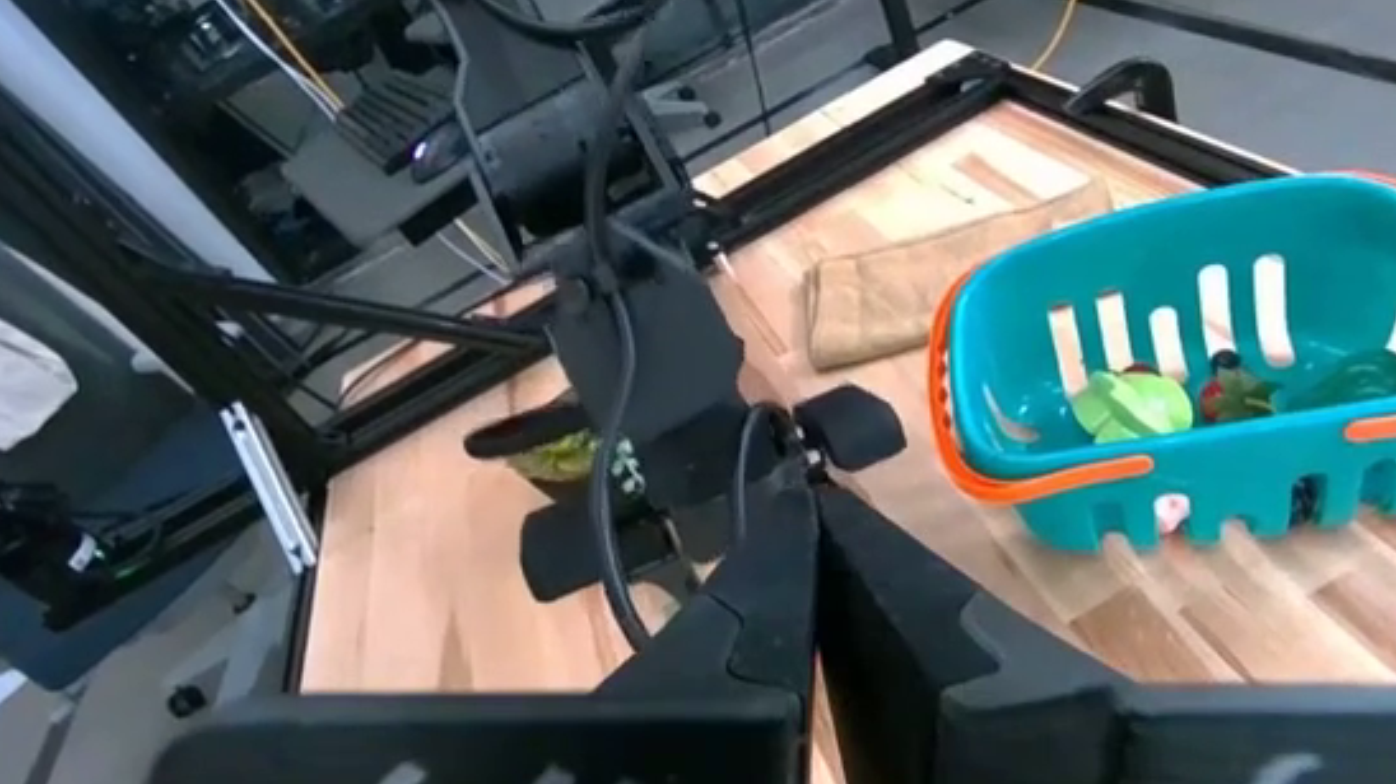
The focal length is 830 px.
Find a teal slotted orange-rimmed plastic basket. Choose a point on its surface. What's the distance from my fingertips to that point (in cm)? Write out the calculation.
Where the fingertips would meet: at (824, 520), depth ≈ 10.9 cm
Teal slotted orange-rimmed plastic basket: at (1374, 248), depth ≈ 39.6 cm
Ahead = object depth - fingertip depth = 39.6 - 10.9 = 28.7 cm
Right of the fingertips ≈ 29.4 cm
Down from the fingertips ≈ -8.2 cm
Total distance = sqrt(ahead^2 + right^2 + down^2) = sqrt(28.7^2 + 29.4^2 + (-8.2)^2) = 41.9 cm
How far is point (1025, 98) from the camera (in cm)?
75.2
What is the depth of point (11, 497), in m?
0.717
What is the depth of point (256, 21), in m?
3.142
